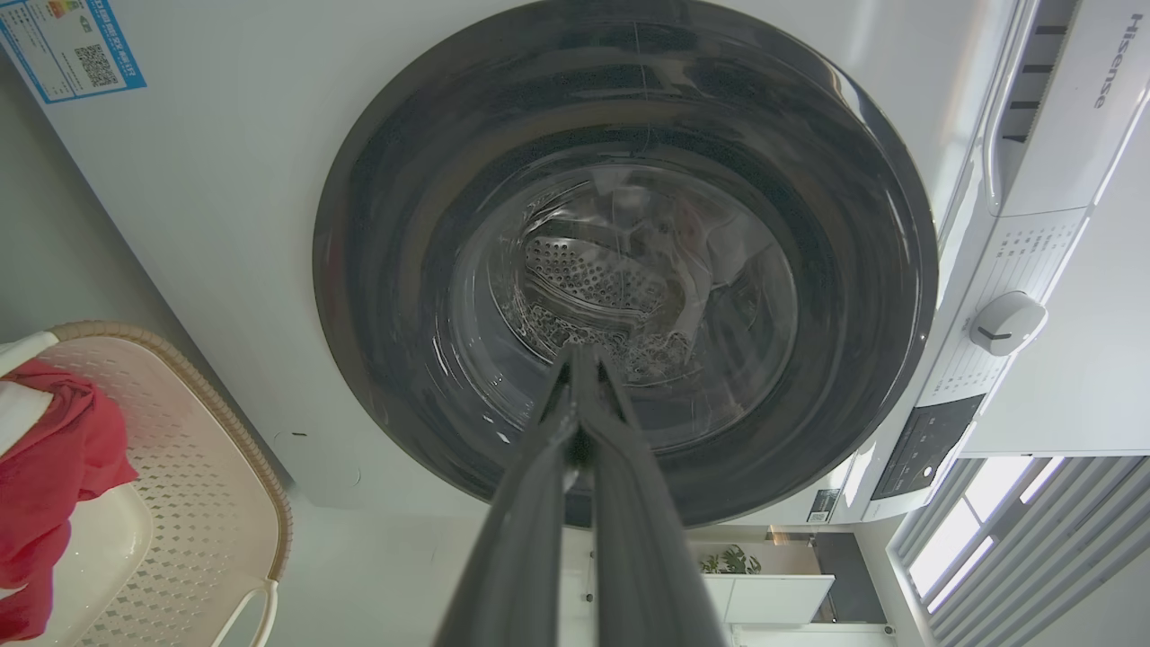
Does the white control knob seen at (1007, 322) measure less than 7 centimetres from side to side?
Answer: Yep
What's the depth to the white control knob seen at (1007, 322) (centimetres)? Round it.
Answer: Approx. 30 centimetres
